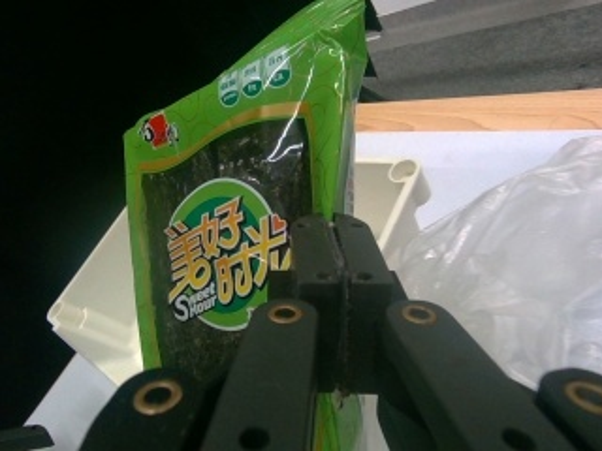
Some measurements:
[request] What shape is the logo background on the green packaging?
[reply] Round, roughly a circle
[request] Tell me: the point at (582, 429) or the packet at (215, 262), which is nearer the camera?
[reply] The point at (582, 429)
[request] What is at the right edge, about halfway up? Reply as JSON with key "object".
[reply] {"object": "clear plastic bag"}
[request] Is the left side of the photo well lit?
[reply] No, much of the left side is very dark, especially toward the top.
